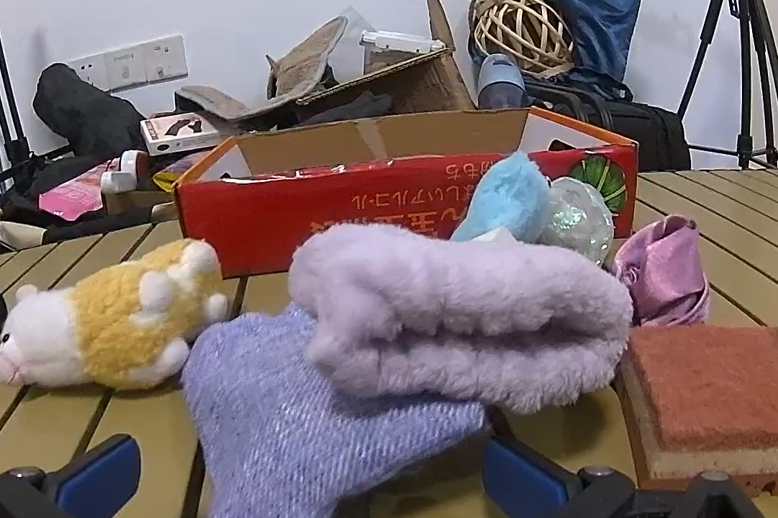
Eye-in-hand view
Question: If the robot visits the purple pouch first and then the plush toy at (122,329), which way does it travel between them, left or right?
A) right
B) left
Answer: B

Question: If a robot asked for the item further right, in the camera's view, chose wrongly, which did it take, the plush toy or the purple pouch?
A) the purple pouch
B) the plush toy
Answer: B

